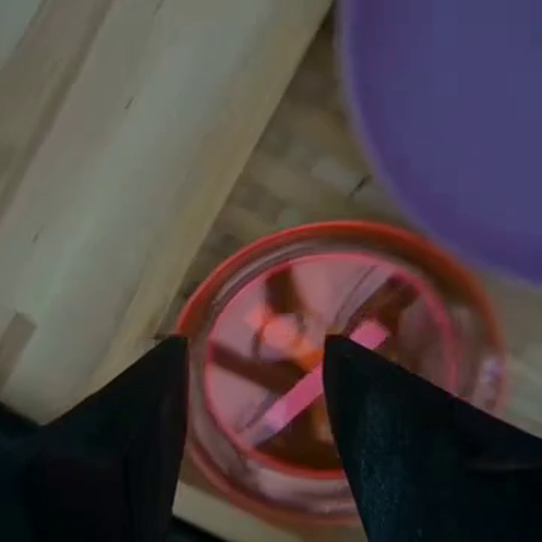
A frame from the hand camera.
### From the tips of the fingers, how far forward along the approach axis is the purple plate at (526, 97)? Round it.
10 centimetres

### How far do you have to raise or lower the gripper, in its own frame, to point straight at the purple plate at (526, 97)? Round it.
6 centimetres up

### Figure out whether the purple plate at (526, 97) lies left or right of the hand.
right

